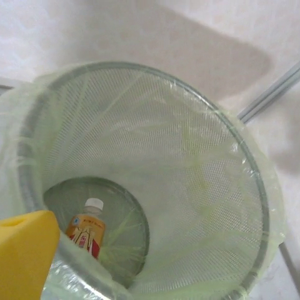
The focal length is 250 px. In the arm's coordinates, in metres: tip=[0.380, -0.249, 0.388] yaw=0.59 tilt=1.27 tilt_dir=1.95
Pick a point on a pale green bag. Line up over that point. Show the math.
Pale green bag: at (254, 187)
Spot straight below the gripper: (99, 271)
Gap right in the picture ≈ 0.171 m
Gap up in the picture ≈ 0.121 m
Picture right, in the arm's axes = (cos(yaw), sin(yaw)) = (cos(0.59), sin(0.59)) = (0.831, 0.556)
Picture up, in the arm's axes = (-sin(yaw), cos(yaw)) = (-0.556, 0.831)
Move = gap right * picture right + gap up * picture up = 0.171 * (0.831, 0.556) + 0.121 * (-0.556, 0.831) = (0.075, 0.196) m
Goal = tip + move = (0.380, -0.249) + (0.075, 0.196) = (0.455, -0.053) m
Distance to move = sqrt(0.075^2 + 0.196^2) = 0.210 m
Lined up already (within 0.02 m)? 0.210 >= 0.02, so no
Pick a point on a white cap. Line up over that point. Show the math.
White cap: at (94, 203)
Spot straight below the gripper: (99, 271)
Gap right in the picture ≈ 0.035 m, ignoring height (the point only appears left of the landing spot because of the viewpoint)
Gap up in the picture ≈ 0.151 m
Picture right, in the arm's axes = (cos(yaw), sin(yaw)) = (cos(0.59), sin(0.59)) = (0.831, 0.556)
Picture up, in the arm's axes = (-sin(yaw), cos(yaw)) = (-0.556, 0.831)
Move = gap right * picture right + gap up * picture up = 0.035 * (0.831, 0.556) + 0.151 * (-0.556, 0.831) = (-0.055, 0.145) m
Goal = tip + move = (0.380, -0.249) + (-0.055, 0.145) = (0.325, -0.104) m
Distance to move = sqrt((-0.055)^2 + 0.145^2) = 0.155 m
Lined up already (within 0.02 m)? 0.155 >= 0.02, so no
